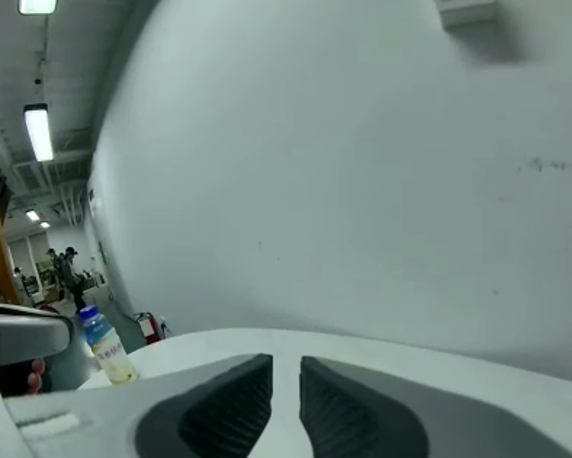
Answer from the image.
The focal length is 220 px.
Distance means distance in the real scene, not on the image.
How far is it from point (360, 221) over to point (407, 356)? 27 cm
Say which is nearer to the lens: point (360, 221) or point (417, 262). point (417, 262)
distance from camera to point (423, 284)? 34 cm
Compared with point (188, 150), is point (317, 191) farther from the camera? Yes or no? no
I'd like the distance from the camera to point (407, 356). 34 cm
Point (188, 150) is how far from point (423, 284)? 80 cm
